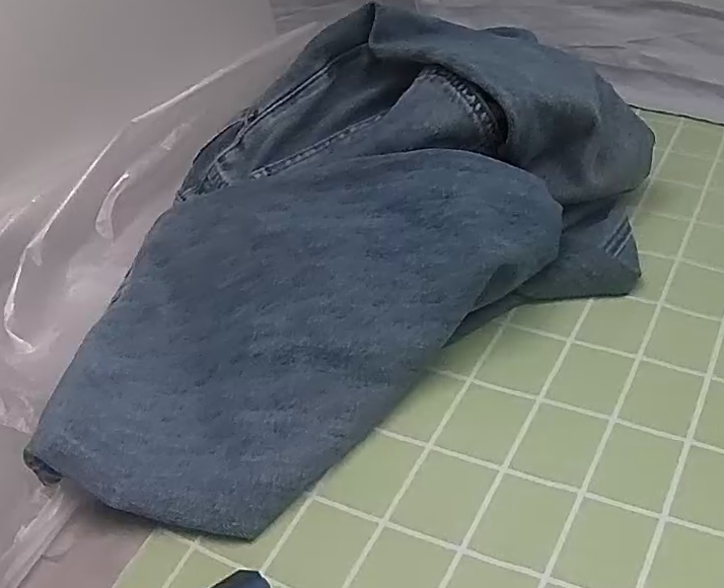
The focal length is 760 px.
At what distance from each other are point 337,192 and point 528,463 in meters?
0.189

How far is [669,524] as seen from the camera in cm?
29.2

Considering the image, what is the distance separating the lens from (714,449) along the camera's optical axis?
12.50 inches

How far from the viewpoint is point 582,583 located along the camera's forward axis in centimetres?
27.9

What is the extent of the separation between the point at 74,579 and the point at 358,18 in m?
0.360

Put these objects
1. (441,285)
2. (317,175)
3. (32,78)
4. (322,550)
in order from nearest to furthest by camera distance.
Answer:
1. (322,550)
2. (441,285)
3. (317,175)
4. (32,78)

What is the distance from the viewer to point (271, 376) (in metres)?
0.367

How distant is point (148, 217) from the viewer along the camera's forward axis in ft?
1.794

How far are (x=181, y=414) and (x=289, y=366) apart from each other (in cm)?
6.3

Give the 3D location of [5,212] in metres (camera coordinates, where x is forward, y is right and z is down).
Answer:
(0.504, -0.256, -0.064)

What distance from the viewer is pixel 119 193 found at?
546mm

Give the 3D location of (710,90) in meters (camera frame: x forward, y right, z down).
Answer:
(0.566, 0.274, -0.175)

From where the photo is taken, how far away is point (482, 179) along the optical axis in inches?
15.93

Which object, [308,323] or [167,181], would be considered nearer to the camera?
[308,323]

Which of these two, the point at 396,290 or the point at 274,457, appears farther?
the point at 396,290

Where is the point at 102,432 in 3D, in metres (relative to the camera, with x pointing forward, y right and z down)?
(0.356, -0.128, 0.063)

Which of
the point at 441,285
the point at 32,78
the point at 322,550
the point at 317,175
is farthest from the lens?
the point at 32,78

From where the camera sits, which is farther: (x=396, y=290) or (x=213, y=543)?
(x=396, y=290)

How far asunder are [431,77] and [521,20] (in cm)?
24.5

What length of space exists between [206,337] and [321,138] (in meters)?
0.149

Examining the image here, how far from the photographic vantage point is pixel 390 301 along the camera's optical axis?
1.252 ft

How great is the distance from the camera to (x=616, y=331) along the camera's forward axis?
38.8 cm

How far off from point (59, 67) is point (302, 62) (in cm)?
21.4
